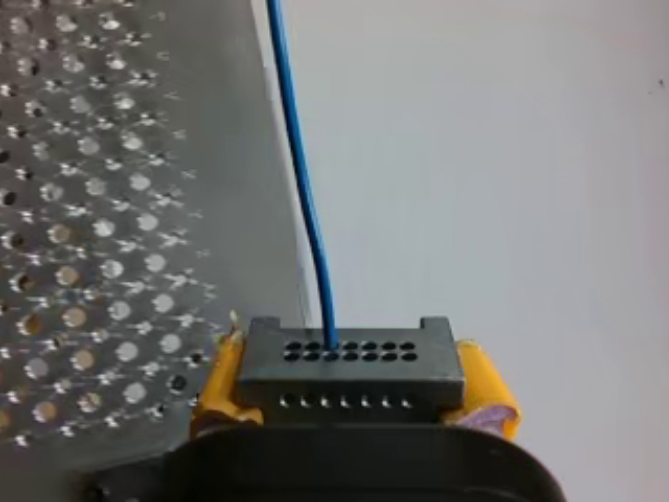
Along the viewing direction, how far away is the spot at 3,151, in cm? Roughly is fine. 30cm or so.
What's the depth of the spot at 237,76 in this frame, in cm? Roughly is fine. Around 33cm.
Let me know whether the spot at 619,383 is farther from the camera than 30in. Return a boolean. false
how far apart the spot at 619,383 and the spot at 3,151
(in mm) approx 367mm
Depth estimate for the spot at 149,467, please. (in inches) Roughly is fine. Its depth is about 12in.
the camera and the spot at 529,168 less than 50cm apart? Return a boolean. true
